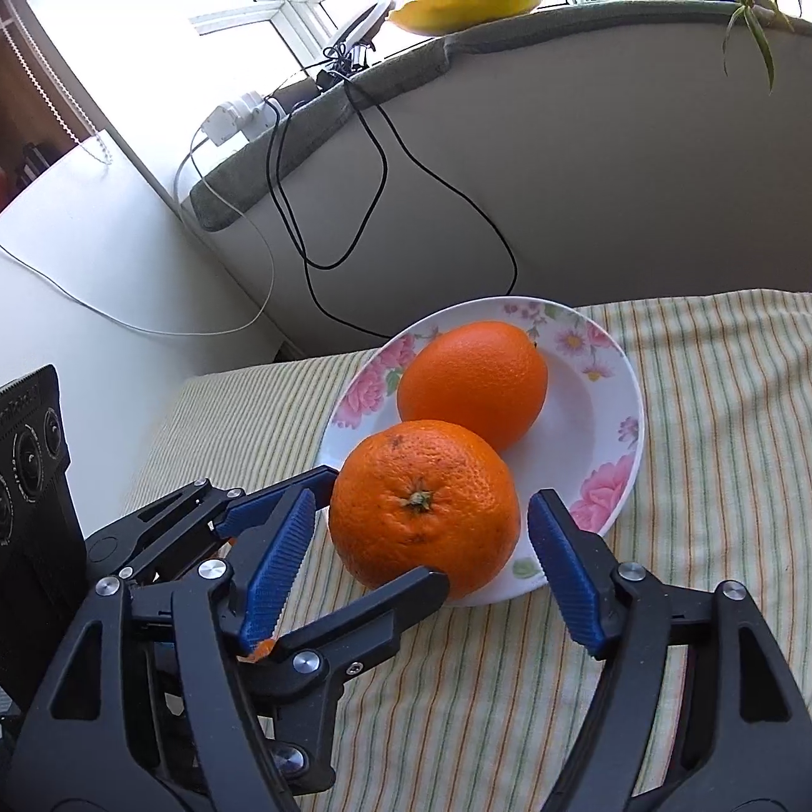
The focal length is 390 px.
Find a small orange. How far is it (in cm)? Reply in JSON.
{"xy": [479, 376], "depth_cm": 16.5}
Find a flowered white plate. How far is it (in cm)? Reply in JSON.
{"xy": [583, 446], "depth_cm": 17.3}
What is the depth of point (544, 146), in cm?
30.7
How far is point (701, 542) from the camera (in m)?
0.130
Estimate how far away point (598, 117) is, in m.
0.262
